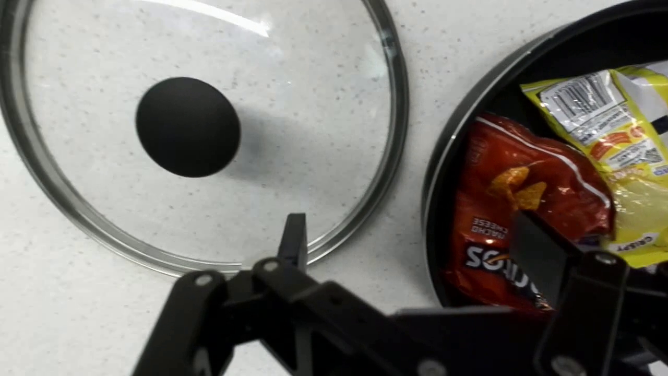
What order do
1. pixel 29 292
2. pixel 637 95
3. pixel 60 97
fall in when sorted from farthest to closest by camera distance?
1. pixel 29 292
2. pixel 60 97
3. pixel 637 95

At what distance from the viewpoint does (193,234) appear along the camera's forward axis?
12.36 inches

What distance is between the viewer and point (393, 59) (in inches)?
10.70

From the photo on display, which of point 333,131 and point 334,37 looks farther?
point 333,131

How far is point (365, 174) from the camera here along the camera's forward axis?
0.995 ft

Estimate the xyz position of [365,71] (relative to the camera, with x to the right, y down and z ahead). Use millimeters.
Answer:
(20, -81, 275)

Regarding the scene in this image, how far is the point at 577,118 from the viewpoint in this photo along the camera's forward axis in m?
0.250

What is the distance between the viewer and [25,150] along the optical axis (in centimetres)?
27.2

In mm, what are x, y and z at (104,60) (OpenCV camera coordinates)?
(-162, -85, 264)

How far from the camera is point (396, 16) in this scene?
26.4cm

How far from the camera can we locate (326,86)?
27.8 centimetres

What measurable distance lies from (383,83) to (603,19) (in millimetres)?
134

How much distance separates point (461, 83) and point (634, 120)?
0.110 m

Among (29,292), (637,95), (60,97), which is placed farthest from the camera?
(29,292)

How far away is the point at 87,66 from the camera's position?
264mm

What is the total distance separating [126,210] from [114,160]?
41mm

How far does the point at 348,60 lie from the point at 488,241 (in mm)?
166

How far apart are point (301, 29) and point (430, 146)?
0.425 feet

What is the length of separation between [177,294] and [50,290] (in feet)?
1.019

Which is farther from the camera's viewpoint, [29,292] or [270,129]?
[29,292]

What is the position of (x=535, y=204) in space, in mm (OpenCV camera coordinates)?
(135, 14, 260)

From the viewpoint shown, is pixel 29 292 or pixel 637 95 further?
pixel 29 292

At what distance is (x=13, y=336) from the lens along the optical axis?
341 mm
